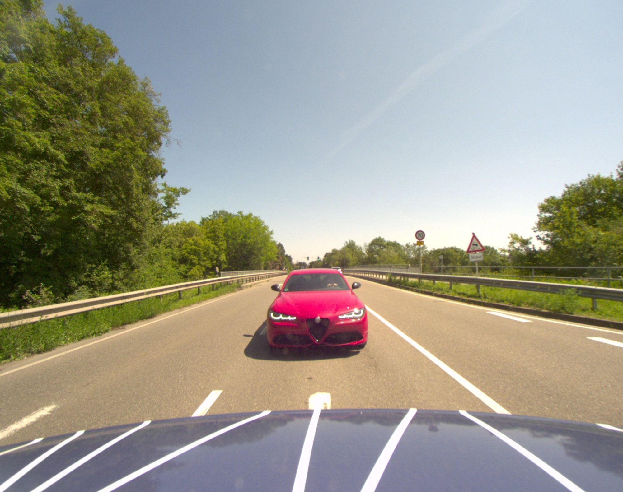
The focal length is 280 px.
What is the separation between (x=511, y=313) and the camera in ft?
27.6

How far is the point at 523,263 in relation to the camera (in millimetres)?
27359

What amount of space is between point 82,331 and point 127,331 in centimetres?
129

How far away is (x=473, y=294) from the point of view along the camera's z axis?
11602mm

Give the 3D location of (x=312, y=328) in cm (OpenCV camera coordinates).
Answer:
(1, 139, 469)

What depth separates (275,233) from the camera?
7492 centimetres

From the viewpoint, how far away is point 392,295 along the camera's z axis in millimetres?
14130

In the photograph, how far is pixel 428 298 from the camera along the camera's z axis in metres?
13.0

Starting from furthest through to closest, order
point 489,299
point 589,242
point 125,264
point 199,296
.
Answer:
point 589,242
point 199,296
point 125,264
point 489,299

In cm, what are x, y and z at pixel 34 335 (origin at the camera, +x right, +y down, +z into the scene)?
(-545, 177, 557)

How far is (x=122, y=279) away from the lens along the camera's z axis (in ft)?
39.7

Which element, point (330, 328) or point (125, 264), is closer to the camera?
point (330, 328)

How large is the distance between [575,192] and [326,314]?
31565 millimetres

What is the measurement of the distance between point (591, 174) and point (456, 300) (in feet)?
79.3

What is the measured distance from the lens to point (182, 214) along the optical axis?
82.5ft

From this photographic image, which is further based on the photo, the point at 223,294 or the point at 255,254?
the point at 255,254

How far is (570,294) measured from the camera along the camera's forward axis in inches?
288

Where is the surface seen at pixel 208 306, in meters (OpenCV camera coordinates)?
(-4.48, 2.65, 12.17)

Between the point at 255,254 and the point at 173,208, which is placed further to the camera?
the point at 255,254

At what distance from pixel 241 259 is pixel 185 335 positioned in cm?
5920

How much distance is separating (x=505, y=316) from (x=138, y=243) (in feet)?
49.7

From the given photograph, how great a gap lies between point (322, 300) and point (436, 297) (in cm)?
916

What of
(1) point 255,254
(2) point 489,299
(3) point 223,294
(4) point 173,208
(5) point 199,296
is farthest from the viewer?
(1) point 255,254
